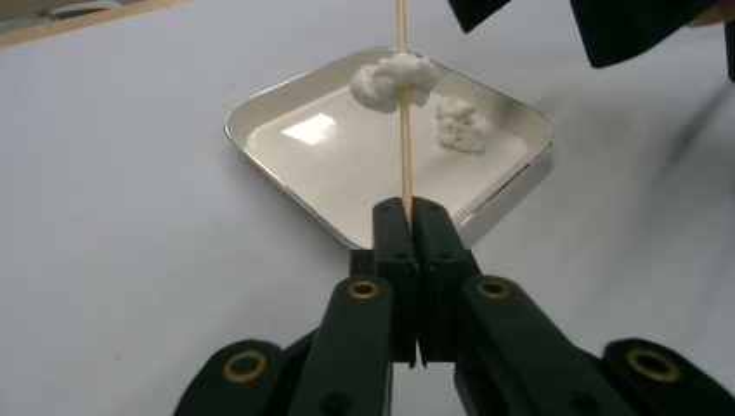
(1) Need depth of the point at x=347, y=104 from the camera.
Solution: 25.8 centimetres
(2) Need depth of the point at x=467, y=283 from the camera.
Solution: 7.2 centimetres
(3) Need depth of the point at x=501, y=248 from the camera.
Solution: 18.1 centimetres
(4) Need depth of the point at x=664, y=49 from the camera.
Solution: 33.1 centimetres
